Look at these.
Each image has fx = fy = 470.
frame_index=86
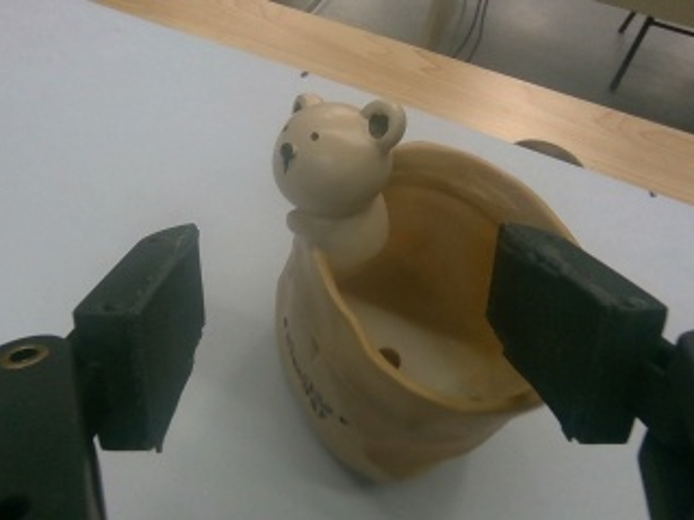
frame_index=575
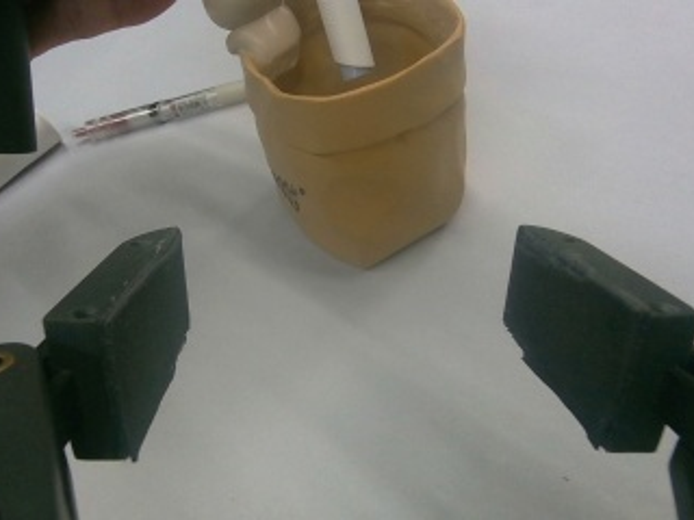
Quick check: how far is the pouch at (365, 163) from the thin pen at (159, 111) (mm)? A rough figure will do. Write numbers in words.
One hundred eighty-five millimetres.
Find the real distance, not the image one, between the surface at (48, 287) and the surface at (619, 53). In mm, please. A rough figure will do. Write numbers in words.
Two hundred ninety-eight millimetres.
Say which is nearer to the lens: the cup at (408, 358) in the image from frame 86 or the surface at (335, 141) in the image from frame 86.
The surface at (335, 141) in the image from frame 86.
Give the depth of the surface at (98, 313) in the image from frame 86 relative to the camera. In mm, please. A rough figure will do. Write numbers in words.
Sixty-six millimetres.
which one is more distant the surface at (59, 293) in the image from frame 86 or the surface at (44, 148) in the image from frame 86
The surface at (44, 148) in the image from frame 86.
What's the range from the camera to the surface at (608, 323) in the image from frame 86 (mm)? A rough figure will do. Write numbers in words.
Seventy-two millimetres.
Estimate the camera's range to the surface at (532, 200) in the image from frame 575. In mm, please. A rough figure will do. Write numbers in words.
One hundred ninety-two millimetres.
